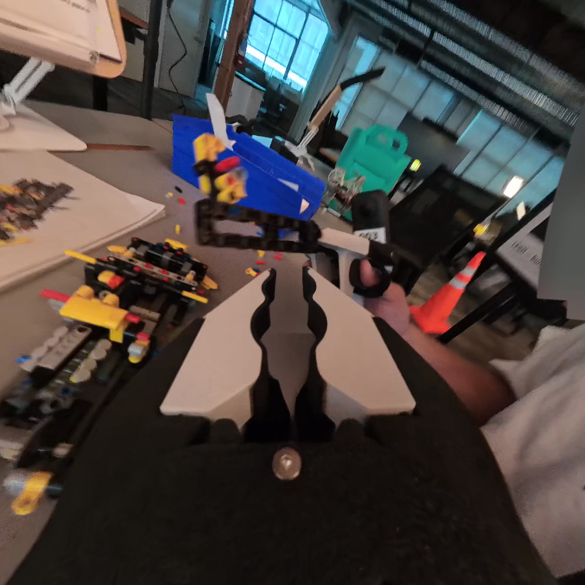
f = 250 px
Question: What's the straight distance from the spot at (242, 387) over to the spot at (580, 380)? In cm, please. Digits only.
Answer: 31.9

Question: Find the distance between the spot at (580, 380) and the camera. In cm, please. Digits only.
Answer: 22.2

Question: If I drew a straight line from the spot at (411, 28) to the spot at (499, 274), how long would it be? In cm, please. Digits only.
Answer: 457.0

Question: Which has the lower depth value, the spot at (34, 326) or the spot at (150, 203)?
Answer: spot at (34, 326)

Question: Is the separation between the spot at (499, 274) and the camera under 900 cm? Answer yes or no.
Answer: yes

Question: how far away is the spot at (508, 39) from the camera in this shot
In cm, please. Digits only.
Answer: 360.1

